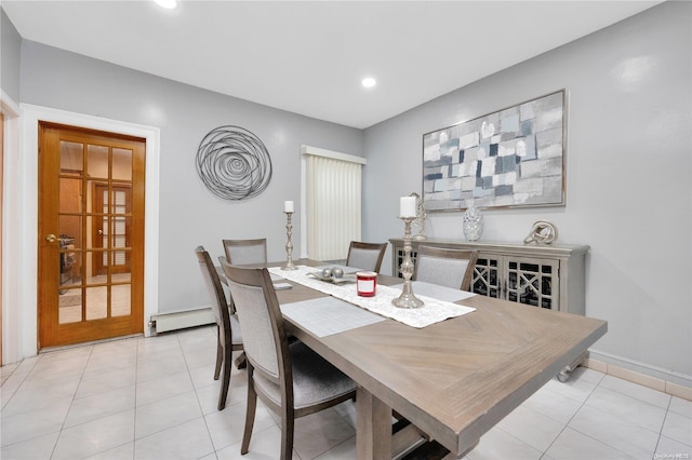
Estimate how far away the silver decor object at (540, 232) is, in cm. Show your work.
Opposite edges: (524, 238), (558, 238)
Actual size: about 27.6 cm
Apparent size = 558 - 524 = 34 px
Focal length: about 290 px
Distance = focal length * actual size / apparent size = 290 * 27.6 / 34 = 235.4 cm
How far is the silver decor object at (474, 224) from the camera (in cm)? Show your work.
Opposite edges: (472, 203), (471, 241)
Actual size: about 36.8 cm
Apparent size = sqrt((472 - 471)^2 + (241 - 203)^2) = 38 px
Distance = focal length * actual size / apparent size = 290 * 36.8 / 38 = 280.8 cm
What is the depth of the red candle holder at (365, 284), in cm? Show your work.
Opposite edges: (366, 271), (366, 297)
Actual size: about 13.8 cm
Apparent size = 297 - 271 = 26 px
Distance = focal length * actual size / apparent size = 290 * 13.8 / 26 = 153.9 cm
